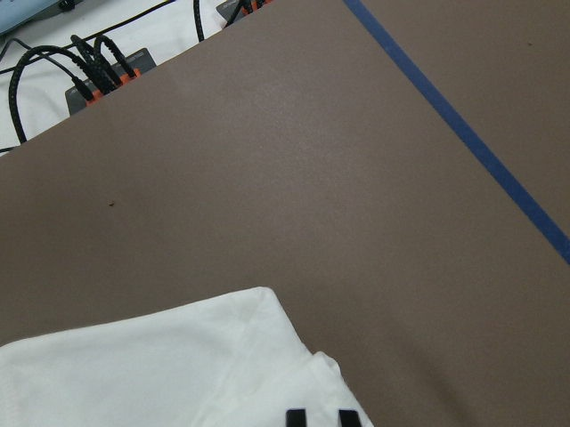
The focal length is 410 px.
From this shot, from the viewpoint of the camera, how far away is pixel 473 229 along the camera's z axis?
0.780ft

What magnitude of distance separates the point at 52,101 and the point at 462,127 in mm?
390

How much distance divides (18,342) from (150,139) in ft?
0.487

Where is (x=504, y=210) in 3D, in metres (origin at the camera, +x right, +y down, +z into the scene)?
(0.127, -0.001, 0.239)

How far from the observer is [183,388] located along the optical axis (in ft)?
0.744

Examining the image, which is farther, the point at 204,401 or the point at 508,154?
the point at 508,154

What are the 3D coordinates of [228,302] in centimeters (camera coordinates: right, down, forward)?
(-3.3, 5.2, 23.9)

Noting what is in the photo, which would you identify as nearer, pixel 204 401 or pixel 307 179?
pixel 204 401

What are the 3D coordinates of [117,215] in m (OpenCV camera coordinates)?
(-0.109, 0.002, 0.265)

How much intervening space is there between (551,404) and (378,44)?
0.780 feet

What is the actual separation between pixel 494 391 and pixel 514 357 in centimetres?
2.1

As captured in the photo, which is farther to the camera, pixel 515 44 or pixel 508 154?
pixel 515 44

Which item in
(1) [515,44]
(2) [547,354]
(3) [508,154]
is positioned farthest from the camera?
(1) [515,44]

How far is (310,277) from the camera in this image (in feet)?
0.782

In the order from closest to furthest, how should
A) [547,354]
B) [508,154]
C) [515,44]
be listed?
[547,354], [508,154], [515,44]

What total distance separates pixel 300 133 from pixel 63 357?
19.7cm

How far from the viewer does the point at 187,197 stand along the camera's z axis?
0.865 feet

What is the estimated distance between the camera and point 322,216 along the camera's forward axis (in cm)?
25.0

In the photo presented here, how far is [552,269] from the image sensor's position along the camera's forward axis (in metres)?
0.226

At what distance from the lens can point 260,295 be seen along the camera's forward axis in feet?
0.781

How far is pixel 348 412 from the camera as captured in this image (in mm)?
168

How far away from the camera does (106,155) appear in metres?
0.280
